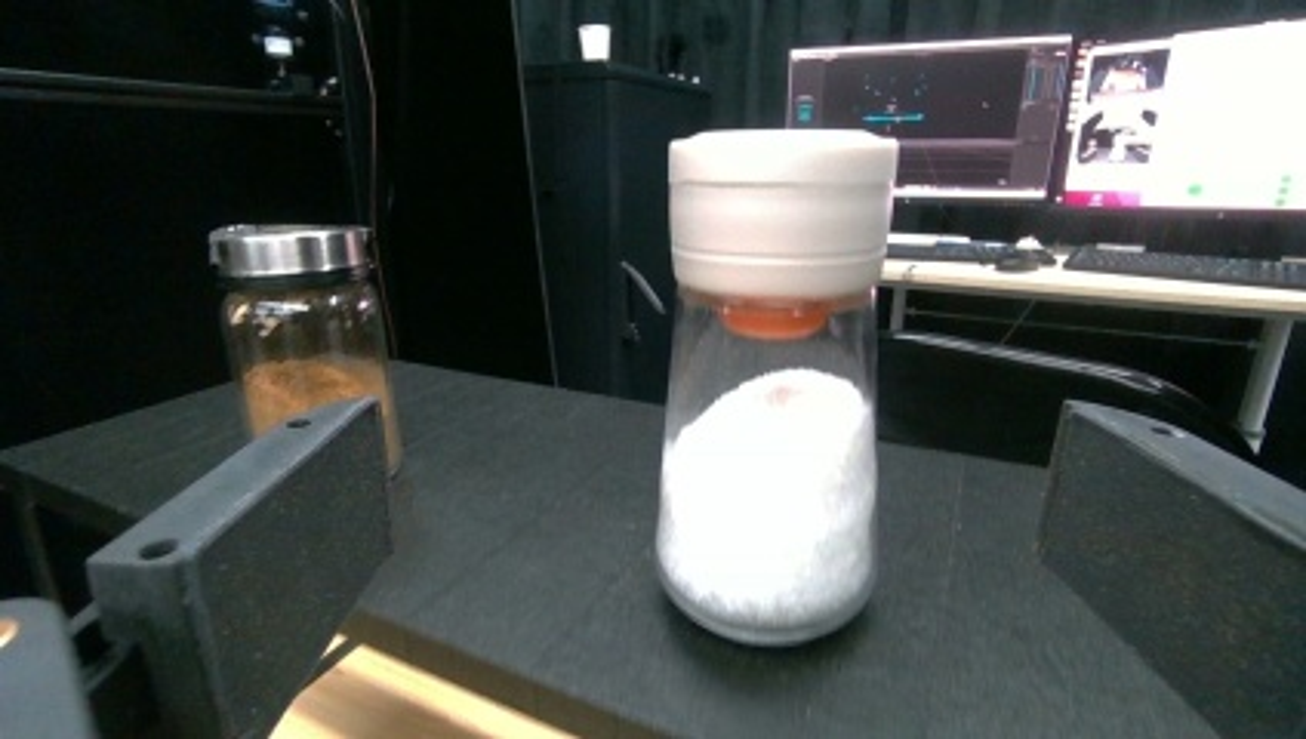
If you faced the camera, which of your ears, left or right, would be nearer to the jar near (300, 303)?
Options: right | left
right
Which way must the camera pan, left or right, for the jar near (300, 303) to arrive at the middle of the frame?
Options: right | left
left
